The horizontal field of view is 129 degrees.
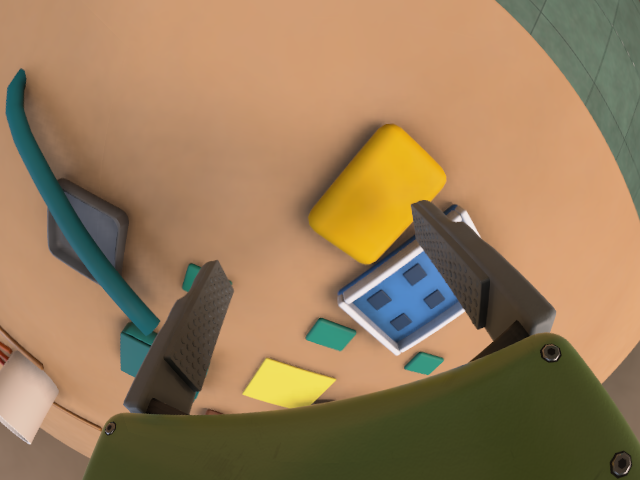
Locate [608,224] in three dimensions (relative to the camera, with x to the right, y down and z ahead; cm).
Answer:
(34.9, -1.9, 21.5)

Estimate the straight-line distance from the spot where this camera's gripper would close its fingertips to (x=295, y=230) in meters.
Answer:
0.064

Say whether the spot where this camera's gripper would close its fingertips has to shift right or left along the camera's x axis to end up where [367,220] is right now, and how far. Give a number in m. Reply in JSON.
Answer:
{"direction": "right", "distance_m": 0.033}

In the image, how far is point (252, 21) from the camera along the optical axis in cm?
14.1

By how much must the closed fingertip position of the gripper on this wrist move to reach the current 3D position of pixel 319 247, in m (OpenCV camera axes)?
(0.002, 0.000, 0.068)

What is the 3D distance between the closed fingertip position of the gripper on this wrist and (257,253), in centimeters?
8.2

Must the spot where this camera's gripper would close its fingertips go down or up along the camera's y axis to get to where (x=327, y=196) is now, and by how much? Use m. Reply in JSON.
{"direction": "up", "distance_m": 0.033}

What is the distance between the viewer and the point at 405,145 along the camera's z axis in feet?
0.527

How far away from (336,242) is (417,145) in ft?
0.272

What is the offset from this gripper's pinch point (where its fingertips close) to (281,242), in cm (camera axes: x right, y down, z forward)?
(-2.7, -0.4, 6.5)

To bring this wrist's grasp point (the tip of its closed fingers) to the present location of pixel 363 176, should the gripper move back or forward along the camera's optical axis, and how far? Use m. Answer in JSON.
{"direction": "forward", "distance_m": 0.022}

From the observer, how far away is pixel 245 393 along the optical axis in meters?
0.292

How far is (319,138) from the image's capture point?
17.8 centimetres

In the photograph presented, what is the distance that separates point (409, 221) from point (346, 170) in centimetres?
5.4

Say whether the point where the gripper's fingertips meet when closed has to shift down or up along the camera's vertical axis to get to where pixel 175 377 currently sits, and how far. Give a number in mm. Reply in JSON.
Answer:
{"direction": "down", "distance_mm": 45}

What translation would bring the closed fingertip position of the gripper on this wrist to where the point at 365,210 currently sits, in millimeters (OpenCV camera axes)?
(31, -24, 32)

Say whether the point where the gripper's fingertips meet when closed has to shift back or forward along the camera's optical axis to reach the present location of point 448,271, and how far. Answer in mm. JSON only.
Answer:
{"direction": "back", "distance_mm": 45}

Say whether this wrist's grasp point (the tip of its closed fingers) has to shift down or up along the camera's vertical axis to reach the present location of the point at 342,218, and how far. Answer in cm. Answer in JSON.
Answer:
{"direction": "up", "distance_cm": 1.9}

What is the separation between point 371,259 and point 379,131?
8.7 cm

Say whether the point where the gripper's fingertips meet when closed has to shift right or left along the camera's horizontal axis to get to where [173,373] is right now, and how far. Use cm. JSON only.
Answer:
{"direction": "left", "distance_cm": 5.2}
